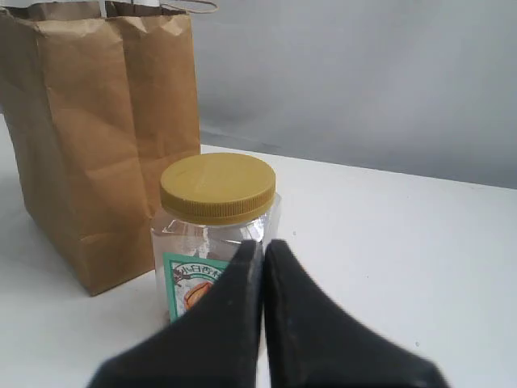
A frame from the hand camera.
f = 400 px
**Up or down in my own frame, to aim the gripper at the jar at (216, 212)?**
It's down.

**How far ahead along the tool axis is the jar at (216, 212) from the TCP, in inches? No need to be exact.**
Something like 6 inches.

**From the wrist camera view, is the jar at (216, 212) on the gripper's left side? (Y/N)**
Y

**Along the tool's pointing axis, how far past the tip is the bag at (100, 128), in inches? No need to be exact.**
10 inches along the approach axis.

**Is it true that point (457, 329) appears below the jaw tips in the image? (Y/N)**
Y.

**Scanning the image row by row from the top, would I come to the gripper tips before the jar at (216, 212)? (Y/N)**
N.

